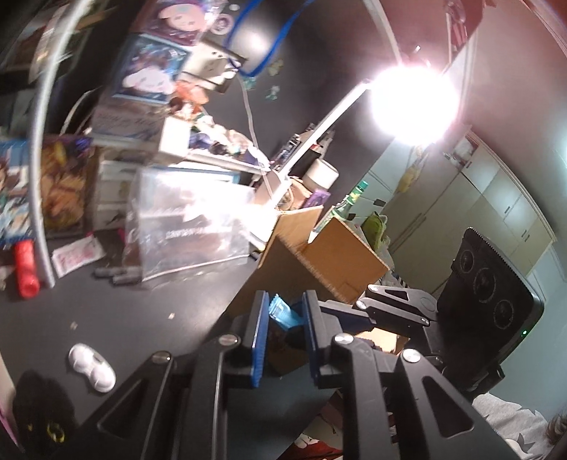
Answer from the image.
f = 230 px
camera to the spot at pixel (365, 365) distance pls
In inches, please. 2.4
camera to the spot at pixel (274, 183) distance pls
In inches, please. 21.3
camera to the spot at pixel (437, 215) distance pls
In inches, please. 89.6
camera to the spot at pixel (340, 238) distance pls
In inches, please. 14.7
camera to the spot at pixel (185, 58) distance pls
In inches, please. 8.4
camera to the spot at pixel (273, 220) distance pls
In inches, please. 24.0
